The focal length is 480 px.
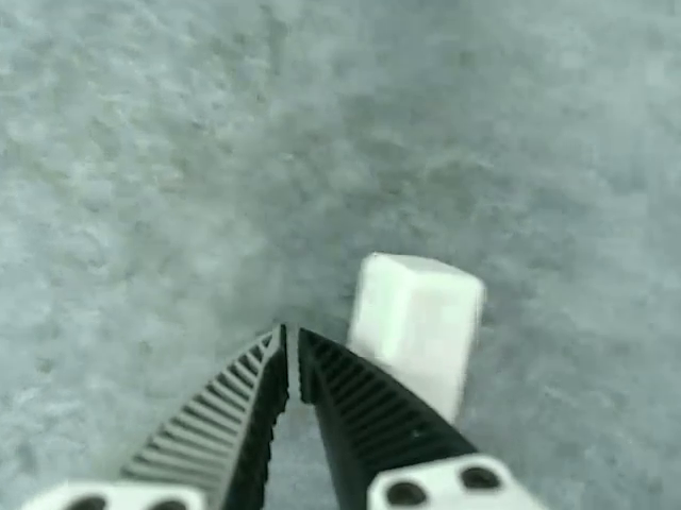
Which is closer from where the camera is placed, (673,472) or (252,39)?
(252,39)

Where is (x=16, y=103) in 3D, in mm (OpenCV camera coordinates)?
(-69, -32, 107)

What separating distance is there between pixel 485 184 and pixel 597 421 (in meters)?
0.075

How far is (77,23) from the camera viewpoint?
0.338ft

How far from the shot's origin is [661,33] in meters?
0.110

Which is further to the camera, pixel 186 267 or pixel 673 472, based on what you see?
pixel 673 472

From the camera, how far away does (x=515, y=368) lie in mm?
129

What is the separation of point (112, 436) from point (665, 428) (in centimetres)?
15.1

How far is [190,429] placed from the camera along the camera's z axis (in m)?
0.086

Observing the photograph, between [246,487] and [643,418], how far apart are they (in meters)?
0.116

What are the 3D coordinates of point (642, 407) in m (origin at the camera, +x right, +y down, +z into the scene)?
(0.087, 0.044, 0.135)

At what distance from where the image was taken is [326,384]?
0.326ft

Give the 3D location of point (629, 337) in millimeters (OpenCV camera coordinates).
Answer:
(80, 23, 130)

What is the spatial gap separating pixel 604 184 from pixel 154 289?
0.113m

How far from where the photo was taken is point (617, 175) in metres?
0.120

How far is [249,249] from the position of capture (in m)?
0.116

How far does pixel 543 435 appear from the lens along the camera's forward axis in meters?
0.134

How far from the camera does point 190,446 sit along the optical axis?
82mm

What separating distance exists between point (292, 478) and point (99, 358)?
0.059 metres

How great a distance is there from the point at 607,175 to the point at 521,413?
0.217ft

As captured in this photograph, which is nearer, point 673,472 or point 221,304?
point 221,304
